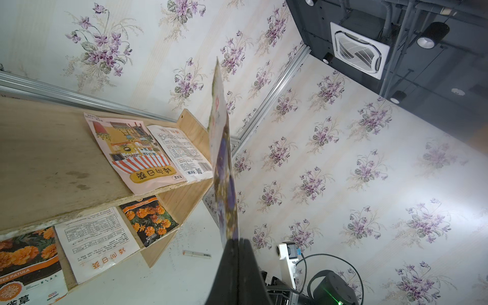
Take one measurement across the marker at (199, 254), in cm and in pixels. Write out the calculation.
Real size ≈ 12.8 cm
Opposite edges: (182, 252), (211, 256)
Size in the image = √((211 - 182)² + (256 - 252)²) = 29 px
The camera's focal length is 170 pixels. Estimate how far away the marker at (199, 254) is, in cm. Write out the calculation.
Distance = focal length × real size / size in the image = 170 × 12.8 / 29 = 75.0 cm
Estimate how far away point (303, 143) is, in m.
0.834
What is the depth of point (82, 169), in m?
0.232
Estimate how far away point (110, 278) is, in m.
0.502
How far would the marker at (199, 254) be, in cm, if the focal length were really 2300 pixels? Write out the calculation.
Distance = focal length × real size / size in the image = 2300 × 12.8 / 29 = 1015.2 cm
